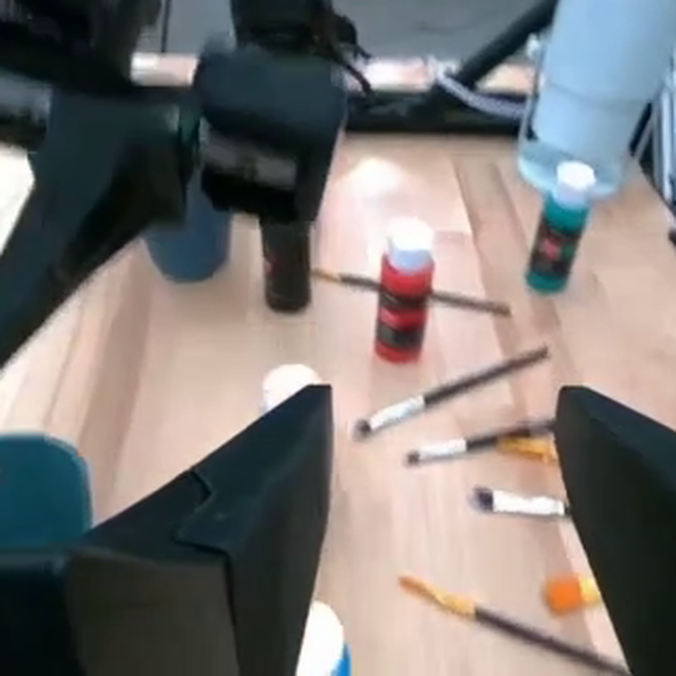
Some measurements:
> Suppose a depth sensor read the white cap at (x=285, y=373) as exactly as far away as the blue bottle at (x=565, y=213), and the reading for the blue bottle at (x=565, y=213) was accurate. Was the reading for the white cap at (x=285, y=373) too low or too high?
too high
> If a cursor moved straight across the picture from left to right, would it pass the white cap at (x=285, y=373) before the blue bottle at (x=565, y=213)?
yes
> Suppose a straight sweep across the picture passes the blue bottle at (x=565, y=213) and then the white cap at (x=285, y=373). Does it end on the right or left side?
left
